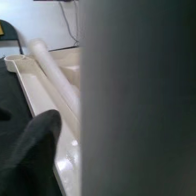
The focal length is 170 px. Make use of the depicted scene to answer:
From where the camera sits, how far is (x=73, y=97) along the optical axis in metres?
0.325

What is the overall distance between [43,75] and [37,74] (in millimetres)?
28

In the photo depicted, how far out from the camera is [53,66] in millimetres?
421

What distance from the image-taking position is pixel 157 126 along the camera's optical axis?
61 mm

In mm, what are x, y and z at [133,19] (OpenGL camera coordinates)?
(20, 44, -95)

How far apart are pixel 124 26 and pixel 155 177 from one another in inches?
3.26

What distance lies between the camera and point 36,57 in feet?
1.505

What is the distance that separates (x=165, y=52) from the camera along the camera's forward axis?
0.086 meters

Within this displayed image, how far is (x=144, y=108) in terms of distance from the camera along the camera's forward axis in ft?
0.213

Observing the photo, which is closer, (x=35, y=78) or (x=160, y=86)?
(x=160, y=86)

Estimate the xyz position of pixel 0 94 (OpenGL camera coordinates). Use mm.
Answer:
(-238, 8, -387)

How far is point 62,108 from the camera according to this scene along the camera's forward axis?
0.322m

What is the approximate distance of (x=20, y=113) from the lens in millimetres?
331

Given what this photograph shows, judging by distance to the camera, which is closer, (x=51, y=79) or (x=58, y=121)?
(x=58, y=121)

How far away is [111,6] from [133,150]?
0.093 metres

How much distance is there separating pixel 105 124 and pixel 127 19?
0.210 feet

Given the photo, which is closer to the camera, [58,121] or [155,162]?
[155,162]
